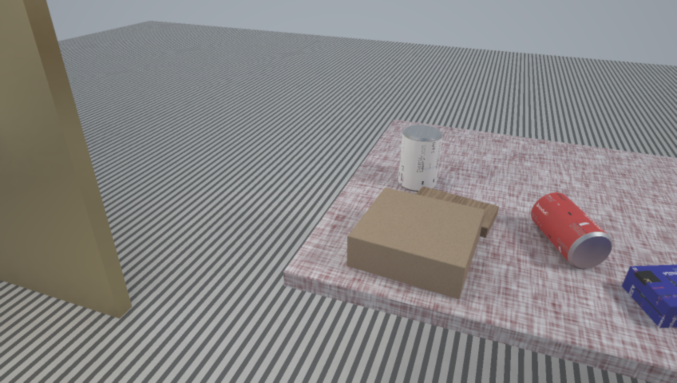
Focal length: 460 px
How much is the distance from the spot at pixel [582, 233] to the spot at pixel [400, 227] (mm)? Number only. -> 256
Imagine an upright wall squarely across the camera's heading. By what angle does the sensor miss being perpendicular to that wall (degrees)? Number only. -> 60
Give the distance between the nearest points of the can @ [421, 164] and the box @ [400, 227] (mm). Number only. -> 99
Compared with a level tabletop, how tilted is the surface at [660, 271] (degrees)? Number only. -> 0
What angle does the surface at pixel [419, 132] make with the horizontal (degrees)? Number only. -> 0
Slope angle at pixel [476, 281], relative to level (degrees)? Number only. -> 0
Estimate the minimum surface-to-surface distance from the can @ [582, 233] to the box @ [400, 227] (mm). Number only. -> 93
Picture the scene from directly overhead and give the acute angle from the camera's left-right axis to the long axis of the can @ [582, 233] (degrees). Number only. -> 84
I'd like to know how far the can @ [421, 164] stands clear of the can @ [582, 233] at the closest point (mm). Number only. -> 184
